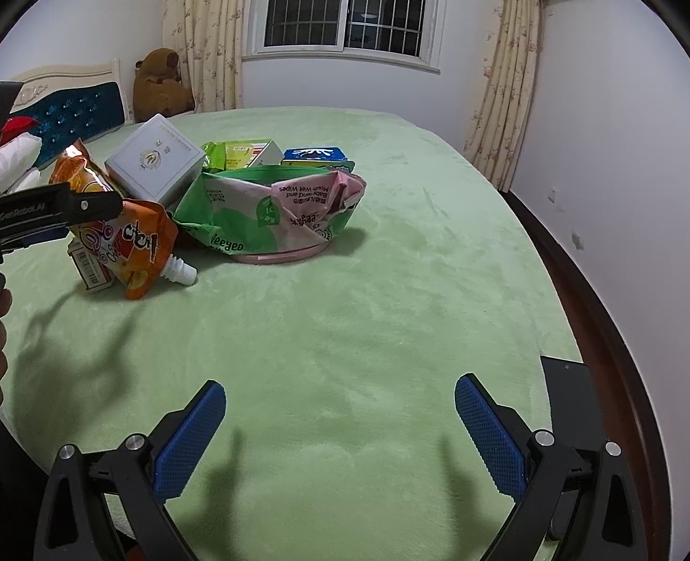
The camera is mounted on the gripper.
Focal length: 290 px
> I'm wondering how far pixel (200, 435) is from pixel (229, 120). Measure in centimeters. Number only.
123.7
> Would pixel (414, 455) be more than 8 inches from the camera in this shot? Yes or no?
no
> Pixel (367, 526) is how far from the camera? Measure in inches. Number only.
3.6
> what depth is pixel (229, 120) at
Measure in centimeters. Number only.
98.3
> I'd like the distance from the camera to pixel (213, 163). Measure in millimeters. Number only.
278
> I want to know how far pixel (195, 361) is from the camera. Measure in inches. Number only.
6.0
